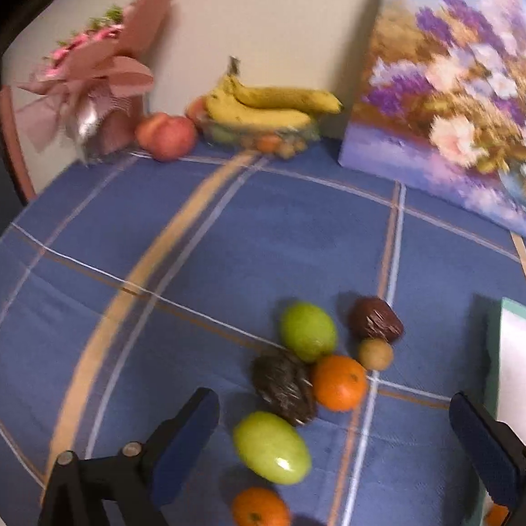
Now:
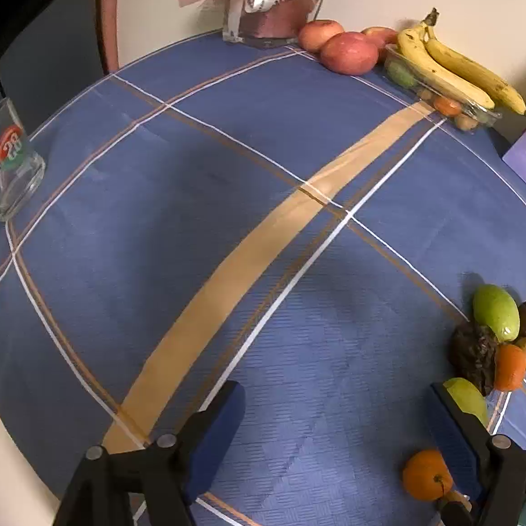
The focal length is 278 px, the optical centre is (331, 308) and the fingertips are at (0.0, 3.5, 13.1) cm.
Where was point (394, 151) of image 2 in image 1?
[199, 216]
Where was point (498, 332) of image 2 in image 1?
[301, 350]
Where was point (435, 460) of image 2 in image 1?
[249, 498]
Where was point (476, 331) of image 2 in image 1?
[263, 362]
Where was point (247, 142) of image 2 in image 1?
[89, 263]
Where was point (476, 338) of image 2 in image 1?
[264, 369]
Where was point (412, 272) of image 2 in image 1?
[212, 324]
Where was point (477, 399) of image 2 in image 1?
[275, 434]
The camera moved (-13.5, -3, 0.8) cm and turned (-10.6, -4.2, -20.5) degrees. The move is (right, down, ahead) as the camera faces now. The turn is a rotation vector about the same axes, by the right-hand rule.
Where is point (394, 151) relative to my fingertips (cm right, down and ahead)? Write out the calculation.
Same point in image 1: (199, 216)
Lens distortion: too large to triangulate
Estimated depth ≈ 24.3 cm
Right of the camera ≈ 6.4 cm
Down from the camera ≈ -15.8 cm
From the fingertips = (right, down, depth) - fingertips = (6.4, -15.8, 24.3) - (0.0, 3.5, 13.1) = (6.4, -19.3, 11.2) cm
Between the fingers? no
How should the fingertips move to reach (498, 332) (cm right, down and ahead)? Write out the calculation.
Same point in image 1: (301, 350)
Lens distortion: too large to triangulate
Estimated depth ≈ 18.3 cm
Right of the camera ≈ 12.7 cm
Down from the camera ≈ 1.8 cm
From the fingertips = (right, down, depth) - fingertips = (12.7, 1.8, 18.3) - (0.0, 3.5, 13.1) = (12.7, -1.7, 5.2) cm
Between the fingers? no
